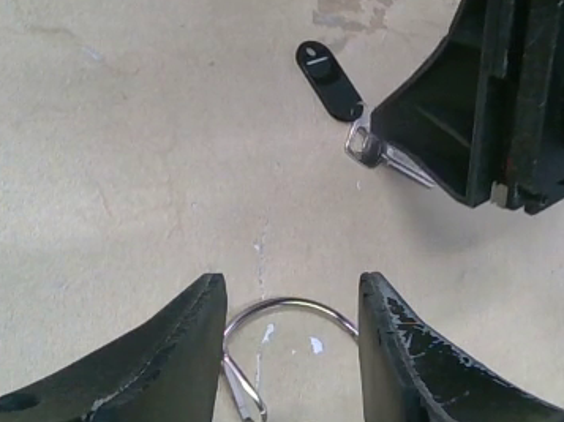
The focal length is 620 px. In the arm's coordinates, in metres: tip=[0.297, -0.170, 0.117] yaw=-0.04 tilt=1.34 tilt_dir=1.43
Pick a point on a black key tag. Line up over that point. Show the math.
Black key tag: pixel (334, 87)
Spot straight below the gripper: (185, 366)
Error right in the image ≈ 0.060 m
Error up in the image ≈ 0.144 m
Image right, in the arm's axes = (cos(yaw), sin(yaw)) = (cos(-0.04), sin(-0.04)) = (0.999, -0.040)
Image up, in the arm's axes = (-sin(yaw), cos(yaw)) = (0.040, 0.999)
Move = error right × image right + error up × image up = 0.060 × (0.999, -0.040) + 0.144 × (0.040, 0.999) = (0.066, 0.141) m
New position = tip + move = (0.297, -0.170) + (0.066, 0.141) = (0.363, -0.029) m
Length of the move = √(0.066² + 0.141²) = 0.156 m
Lined up before the move (within 0.02 m)? 0.156 ≥ 0.02, so no
